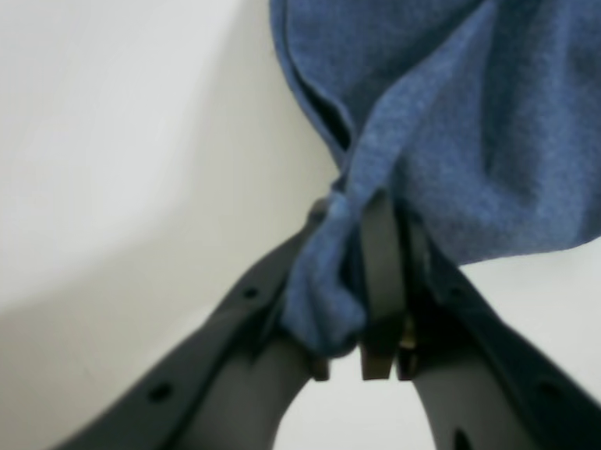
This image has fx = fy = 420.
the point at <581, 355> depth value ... 6.5 inches
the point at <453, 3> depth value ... 5.6 inches
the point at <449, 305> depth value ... 3.0 inches
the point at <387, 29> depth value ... 5.8 inches
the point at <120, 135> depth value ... 8.1 inches
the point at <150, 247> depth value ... 8.3 inches
